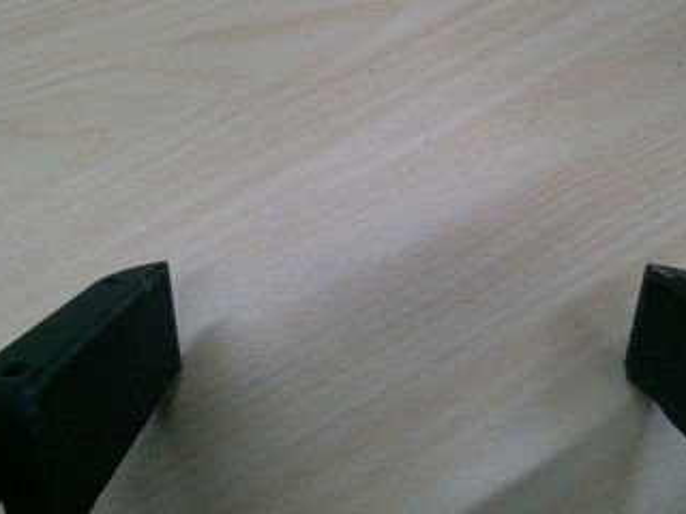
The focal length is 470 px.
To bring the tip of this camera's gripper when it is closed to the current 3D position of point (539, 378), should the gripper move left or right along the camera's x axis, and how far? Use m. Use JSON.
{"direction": "right", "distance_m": 0.028}

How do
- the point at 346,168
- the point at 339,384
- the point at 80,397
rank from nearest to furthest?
the point at 80,397
the point at 339,384
the point at 346,168

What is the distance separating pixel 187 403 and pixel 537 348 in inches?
3.01

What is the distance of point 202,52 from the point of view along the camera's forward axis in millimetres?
142

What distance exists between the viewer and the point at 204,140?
0.421ft

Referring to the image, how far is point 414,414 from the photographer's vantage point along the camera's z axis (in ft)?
0.32

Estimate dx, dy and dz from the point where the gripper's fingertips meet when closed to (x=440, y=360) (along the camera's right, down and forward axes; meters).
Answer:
(0.007, 0.015, -0.013)

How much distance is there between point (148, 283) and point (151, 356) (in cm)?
1.2

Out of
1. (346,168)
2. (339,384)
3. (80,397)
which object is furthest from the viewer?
(346,168)

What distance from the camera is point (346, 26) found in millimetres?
145

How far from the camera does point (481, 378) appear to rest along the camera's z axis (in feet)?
0.32

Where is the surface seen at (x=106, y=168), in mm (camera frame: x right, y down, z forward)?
(-63, -24, 126)

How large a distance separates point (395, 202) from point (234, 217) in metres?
0.04

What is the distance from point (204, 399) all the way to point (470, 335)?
2.33 inches

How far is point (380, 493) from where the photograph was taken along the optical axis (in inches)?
3.57

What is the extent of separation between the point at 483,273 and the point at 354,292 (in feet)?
0.10

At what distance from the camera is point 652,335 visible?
8.0 cm

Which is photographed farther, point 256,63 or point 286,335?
point 256,63

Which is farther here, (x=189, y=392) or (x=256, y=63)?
(x=256, y=63)

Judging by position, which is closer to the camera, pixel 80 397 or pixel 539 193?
pixel 80 397

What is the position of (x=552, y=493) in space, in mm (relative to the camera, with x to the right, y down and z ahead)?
(41, 47, 89)

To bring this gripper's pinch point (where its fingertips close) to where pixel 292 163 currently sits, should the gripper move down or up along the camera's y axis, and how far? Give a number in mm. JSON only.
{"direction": "up", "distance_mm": 32}

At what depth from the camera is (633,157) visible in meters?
0.12

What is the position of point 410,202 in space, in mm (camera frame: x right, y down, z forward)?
(17, -14, 117)

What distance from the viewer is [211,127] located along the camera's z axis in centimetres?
13.0

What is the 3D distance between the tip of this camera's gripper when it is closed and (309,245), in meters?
0.02

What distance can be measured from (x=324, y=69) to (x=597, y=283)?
3.73 inches
